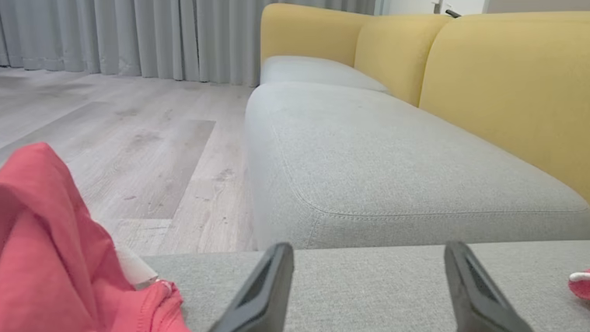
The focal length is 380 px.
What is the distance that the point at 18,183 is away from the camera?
189 mm

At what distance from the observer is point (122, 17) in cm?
333.1

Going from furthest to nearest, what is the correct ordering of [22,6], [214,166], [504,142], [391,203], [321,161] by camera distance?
[22,6] → [214,166] → [504,142] → [321,161] → [391,203]

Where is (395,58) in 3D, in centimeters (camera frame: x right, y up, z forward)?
(48.2, 51.0, 184.2)

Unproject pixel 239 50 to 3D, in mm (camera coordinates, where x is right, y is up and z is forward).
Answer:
(-433, 946, 3483)

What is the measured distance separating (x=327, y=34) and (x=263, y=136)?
1.93 metres

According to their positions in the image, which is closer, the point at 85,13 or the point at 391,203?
the point at 391,203

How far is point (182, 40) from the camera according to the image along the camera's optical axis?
3.42 m

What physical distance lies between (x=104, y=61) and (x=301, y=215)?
132.16 inches

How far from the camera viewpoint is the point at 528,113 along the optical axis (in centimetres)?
85.4

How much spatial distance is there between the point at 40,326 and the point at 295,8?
109.78 inches

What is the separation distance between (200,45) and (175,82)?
1.235 feet

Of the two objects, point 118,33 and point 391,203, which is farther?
point 118,33

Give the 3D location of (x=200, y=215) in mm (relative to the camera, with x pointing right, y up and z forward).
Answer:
(-272, -150, 1178)

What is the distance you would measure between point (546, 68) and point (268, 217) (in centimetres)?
71.5

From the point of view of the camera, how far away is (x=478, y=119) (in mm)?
1081

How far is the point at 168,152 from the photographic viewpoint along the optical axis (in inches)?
67.11

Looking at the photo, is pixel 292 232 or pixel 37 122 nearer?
pixel 292 232

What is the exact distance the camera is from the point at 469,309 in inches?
2.97

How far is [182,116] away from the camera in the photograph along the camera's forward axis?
2321 mm

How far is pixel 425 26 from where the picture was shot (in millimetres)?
1583

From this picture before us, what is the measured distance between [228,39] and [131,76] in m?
0.82

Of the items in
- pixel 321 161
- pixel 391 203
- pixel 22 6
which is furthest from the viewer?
pixel 22 6
